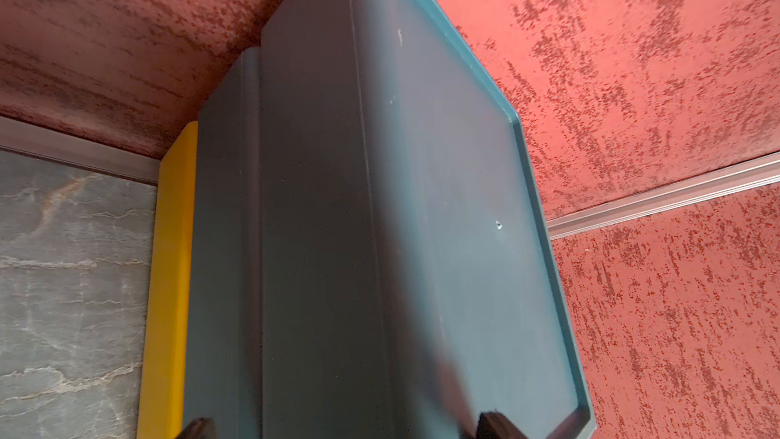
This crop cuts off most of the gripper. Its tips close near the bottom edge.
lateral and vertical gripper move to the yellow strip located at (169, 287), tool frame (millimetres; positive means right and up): -110, -24
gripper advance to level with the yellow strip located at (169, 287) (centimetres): 11
